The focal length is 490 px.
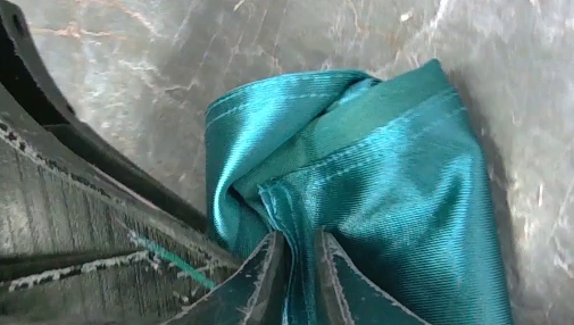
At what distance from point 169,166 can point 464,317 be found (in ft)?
0.436

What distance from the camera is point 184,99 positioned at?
8.13 inches

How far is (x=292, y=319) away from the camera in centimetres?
14.7

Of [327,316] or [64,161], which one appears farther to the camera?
[64,161]

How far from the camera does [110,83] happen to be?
23.9 cm

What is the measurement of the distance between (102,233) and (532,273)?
4.42 inches

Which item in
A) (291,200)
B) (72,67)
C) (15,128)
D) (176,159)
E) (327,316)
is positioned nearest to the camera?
(327,316)

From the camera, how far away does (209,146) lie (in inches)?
6.03

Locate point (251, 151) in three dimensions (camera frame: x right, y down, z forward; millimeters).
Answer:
(-10, -3, 146)

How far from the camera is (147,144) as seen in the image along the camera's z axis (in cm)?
21.7

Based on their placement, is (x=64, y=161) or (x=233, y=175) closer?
(x=64, y=161)

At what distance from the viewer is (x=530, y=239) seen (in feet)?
0.400

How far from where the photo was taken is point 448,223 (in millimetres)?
125

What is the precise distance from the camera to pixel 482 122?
0.133 m

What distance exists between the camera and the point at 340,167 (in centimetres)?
13.9

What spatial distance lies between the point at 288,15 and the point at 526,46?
0.083 metres

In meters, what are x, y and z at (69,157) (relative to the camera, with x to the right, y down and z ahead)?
(-0.056, -0.001, 0.129)

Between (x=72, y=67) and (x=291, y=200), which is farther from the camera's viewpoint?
(x=72, y=67)

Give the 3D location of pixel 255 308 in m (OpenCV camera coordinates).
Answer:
(-0.006, 0.026, 0.088)

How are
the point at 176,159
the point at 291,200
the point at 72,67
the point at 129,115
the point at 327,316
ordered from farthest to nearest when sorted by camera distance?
the point at 72,67 > the point at 129,115 > the point at 176,159 > the point at 291,200 > the point at 327,316

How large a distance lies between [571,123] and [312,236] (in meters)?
0.075

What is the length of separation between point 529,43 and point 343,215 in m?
0.067
